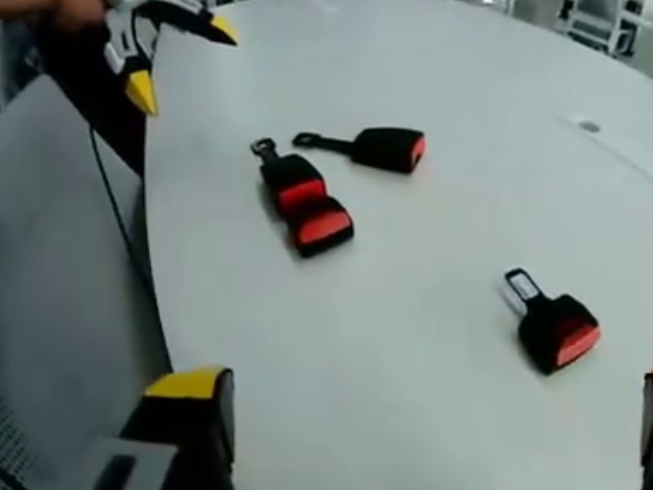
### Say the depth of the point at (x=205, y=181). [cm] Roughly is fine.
roughly 39 centimetres

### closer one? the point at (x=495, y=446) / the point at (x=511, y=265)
the point at (x=495, y=446)

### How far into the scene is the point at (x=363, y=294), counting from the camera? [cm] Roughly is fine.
roughly 27 centimetres

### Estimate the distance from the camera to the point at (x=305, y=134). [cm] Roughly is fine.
roughly 43 centimetres

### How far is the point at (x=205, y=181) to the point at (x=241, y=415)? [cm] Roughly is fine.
roughly 26 centimetres

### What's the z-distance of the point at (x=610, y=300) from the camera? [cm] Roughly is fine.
roughly 23 centimetres

